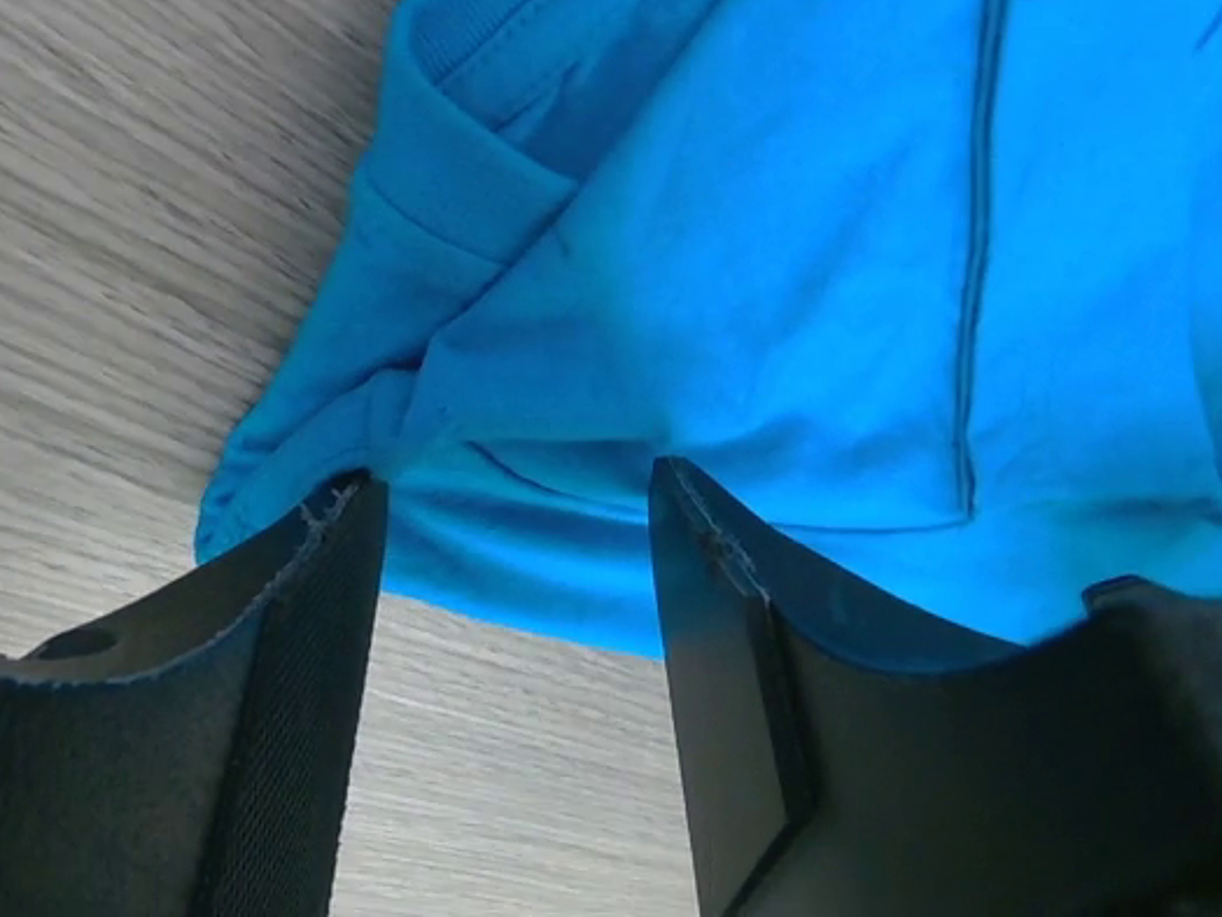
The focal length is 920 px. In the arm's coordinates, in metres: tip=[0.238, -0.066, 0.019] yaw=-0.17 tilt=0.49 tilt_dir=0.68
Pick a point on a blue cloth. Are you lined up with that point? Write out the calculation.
Blue cloth: pixel (829, 157)
Going straight down, the gripper lands at: (519, 469)
Error right in the picture ≈ 0.052 m
Error up in the picture ≈ 0.046 m
Picture right, in the arm's axes = (cos(yaw), sin(yaw)) = (cos(-0.17), sin(-0.17)) = (0.986, -0.169)
Picture up, in the arm's axes = (-sin(yaw), cos(yaw)) = (0.169, 0.986)
Move = error right × picture right + error up × picture up = 0.052 × (0.986, -0.169) + 0.046 × (0.169, 0.986) = (0.059, 0.037) m
Target = tip + move = (0.238, -0.066) + (0.059, 0.037) = (0.297, -0.029) m
Distance to move = √(0.059² + 0.037²) = 0.070 m
Lined up (within 0.02 m)? 0.070 ≥ 0.02, so no
